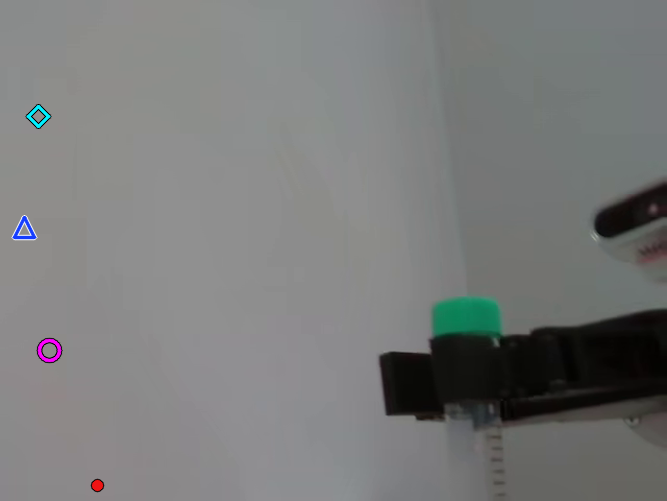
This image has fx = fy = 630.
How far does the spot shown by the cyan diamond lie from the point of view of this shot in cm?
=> ~32.5 cm
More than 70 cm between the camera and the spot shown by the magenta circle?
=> no
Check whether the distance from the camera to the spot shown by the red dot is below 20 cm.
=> no
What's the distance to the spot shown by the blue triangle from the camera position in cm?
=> ~30.8 cm
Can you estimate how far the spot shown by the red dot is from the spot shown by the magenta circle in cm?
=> ~7.1 cm
